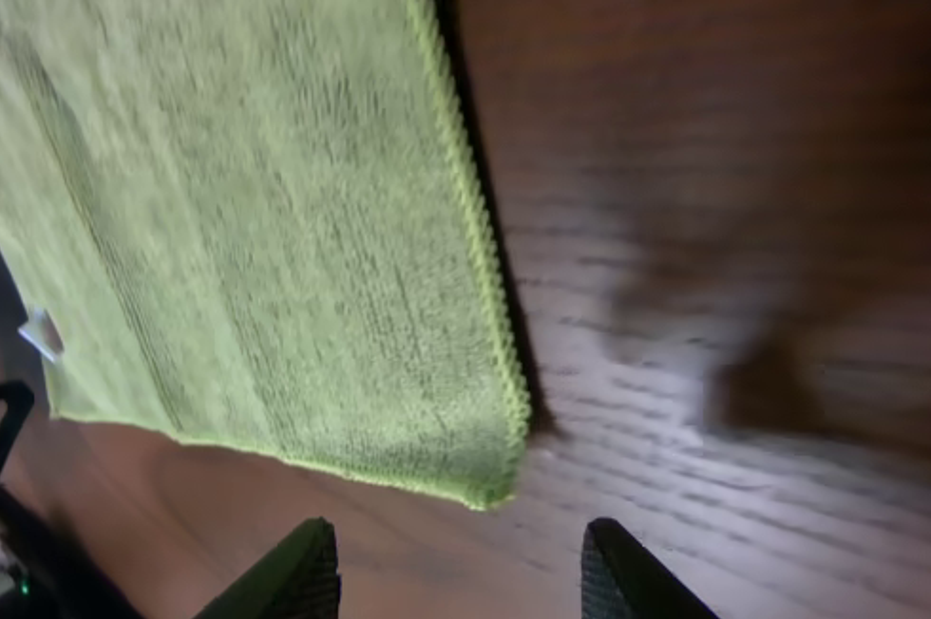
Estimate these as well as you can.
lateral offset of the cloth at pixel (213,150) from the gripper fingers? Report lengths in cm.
6.3cm left
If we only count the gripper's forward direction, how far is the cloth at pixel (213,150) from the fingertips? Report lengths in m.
0.092m
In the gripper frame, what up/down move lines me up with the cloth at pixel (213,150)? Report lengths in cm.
4.9cm up
